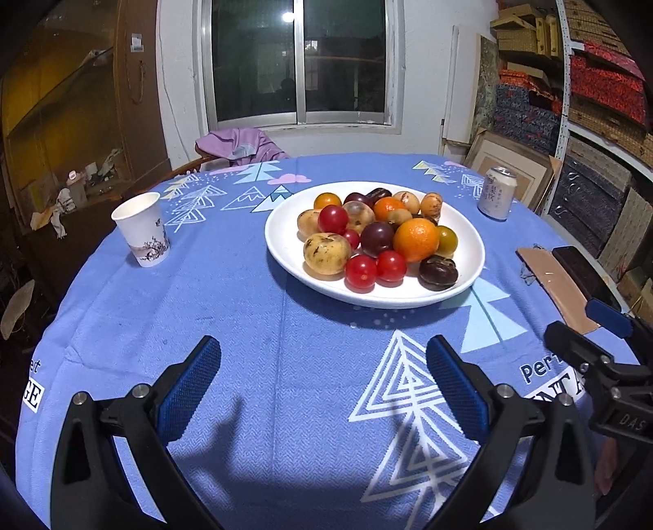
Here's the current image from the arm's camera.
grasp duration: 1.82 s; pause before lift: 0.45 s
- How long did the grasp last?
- The grasp lasted 1.82 s.
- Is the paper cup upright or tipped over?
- The paper cup is upright.
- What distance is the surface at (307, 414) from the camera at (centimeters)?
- Roughly 15.3 cm
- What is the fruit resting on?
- The fruit is resting on a white plate.
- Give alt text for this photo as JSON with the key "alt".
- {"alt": "Robot grippers in front of a table with a blue patterned cloth, a plate of assorted fruit, a paper cup and a can"}
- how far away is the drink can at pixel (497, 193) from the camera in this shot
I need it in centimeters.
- Roughly 34.5 cm
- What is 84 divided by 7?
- 84 divided by 7 is 12.
